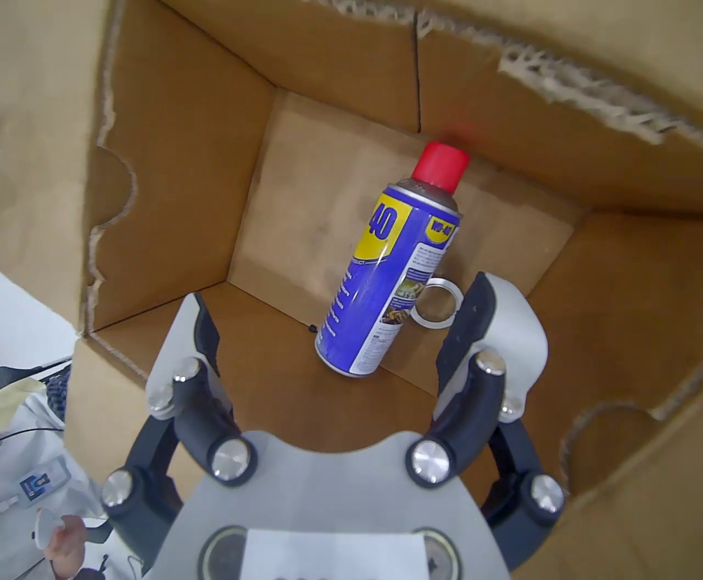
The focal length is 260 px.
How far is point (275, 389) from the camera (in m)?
0.21
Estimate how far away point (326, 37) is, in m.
0.11
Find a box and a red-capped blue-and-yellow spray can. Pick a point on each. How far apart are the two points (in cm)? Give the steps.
Box: at (180, 165), depth ≈ 19.1 cm
Red-capped blue-and-yellow spray can: at (378, 275), depth ≈ 19.2 cm
Gap in the image plane ≈ 16.8 cm
Depth gap = 19.2 - 19.1 = 0.1 cm
Distance = √(gap in the image plane² + depth gap²) = √(16.8² + 0.1²) = 16.8 cm
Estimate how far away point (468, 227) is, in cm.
22.2
